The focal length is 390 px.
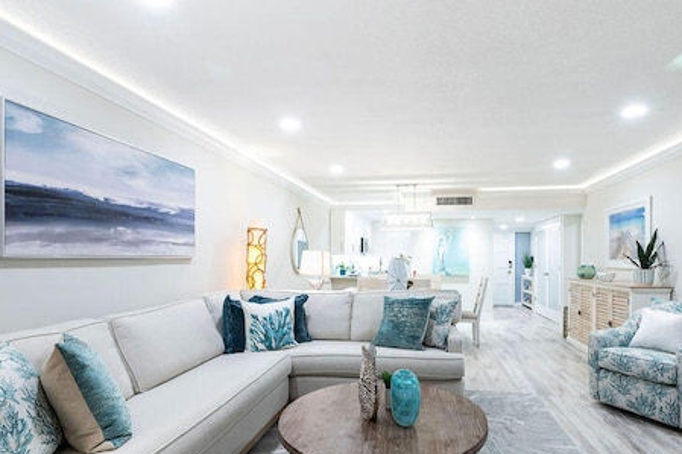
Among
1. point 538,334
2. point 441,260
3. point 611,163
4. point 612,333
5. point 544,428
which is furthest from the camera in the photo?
point 441,260

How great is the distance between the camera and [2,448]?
134cm

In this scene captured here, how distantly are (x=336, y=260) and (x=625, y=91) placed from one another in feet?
15.3

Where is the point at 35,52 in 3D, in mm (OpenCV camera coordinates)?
(-1638, -931, 2438)

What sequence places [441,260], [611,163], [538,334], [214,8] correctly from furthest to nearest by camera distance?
1. [441,260]
2. [538,334]
3. [611,163]
4. [214,8]

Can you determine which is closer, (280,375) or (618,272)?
(280,375)

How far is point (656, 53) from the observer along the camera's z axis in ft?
6.97

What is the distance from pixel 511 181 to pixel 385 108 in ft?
10.9

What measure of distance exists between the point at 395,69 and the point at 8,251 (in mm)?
2334

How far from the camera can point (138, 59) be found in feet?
8.66

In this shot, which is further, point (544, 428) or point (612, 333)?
point (612, 333)

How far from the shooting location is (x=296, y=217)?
6.26m

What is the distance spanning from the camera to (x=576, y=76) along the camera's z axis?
8.02ft

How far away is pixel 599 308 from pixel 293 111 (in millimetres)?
4062

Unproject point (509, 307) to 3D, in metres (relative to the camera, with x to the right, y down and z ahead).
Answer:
(4.44, 2.12, 9.61)

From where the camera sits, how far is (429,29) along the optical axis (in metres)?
2.08

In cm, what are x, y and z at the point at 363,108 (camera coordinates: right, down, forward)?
(20, -91, 315)

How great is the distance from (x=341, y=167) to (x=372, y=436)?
3.84m

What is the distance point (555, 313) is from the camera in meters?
7.25

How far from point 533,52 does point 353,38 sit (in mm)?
1026

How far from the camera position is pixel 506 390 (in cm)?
345

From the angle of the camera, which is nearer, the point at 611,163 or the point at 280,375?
the point at 280,375

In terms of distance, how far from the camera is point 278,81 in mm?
2772
